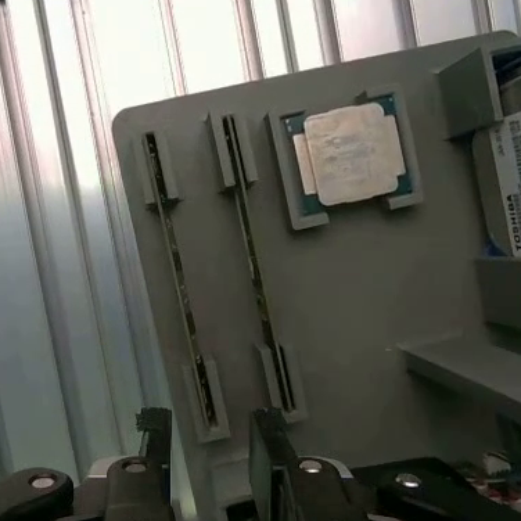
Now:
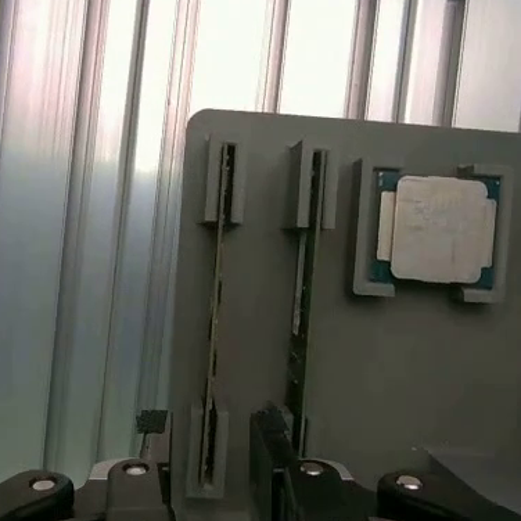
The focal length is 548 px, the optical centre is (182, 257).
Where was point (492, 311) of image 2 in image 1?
[419, 210]
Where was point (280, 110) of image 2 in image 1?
[188, 91]
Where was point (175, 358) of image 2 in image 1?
[159, 330]
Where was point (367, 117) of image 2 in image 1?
[265, 74]
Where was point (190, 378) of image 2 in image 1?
[177, 343]
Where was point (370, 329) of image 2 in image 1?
[320, 256]
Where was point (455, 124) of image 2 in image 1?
[343, 58]
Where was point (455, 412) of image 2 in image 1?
[414, 307]
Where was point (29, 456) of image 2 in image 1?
[60, 451]
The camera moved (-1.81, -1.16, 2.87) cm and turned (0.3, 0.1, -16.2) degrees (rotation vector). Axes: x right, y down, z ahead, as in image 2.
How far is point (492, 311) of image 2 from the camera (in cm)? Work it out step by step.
Same point in image 1: (419, 210)
Lens distortion: small
With the camera's turn undone = (419, 210) rotated by (-0.3, -0.1, 16.2) degrees = (421, 281)
Disparity in x = 421 − 492 = -71 px
Pixels from centre = 421 − 182 = 239 px
Depth = (focal length × move right − pixels from centre × move ahead) ÷ disparity = (548 × (-1.81) − 239 × 2.87) ÷ (-71) = (-991.88 − 685.93) ÷ (-71) = -1677.81 ÷ (-71) = 23.6 cm
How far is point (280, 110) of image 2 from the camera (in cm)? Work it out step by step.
Same point in image 1: (188, 91)
Lens distortion: small
With the camera's turn undone = (188, 91) rotated by (-0.3, -0.1, 16.2) degrees = (233, 102)
Disparity in x = 233 − 280 = -47 px
Pixels from centre = 233 − 182 = 51 px
Depth = (focal length × move right − pixels from centre × move ahead) ÷ disparity = (548 × (-1.81) − 51 × 2.87) ÷ (-47) = (-991.88 − 146.37) ÷ (-47) = -1138.25 ÷ (-47) = 24.2 cm
